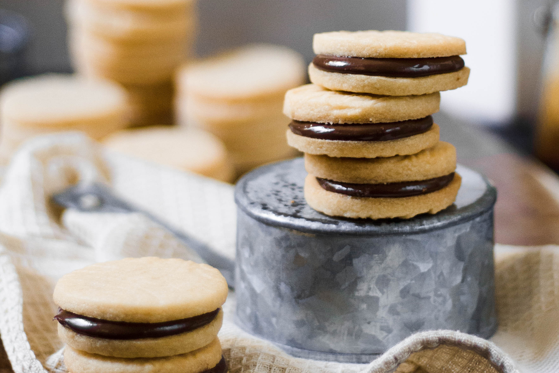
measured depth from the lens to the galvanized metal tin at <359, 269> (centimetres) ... 50
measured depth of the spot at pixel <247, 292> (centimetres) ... 53
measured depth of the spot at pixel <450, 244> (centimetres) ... 51
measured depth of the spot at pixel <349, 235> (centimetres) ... 50
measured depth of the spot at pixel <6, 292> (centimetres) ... 53
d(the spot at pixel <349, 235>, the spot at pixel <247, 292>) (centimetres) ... 5
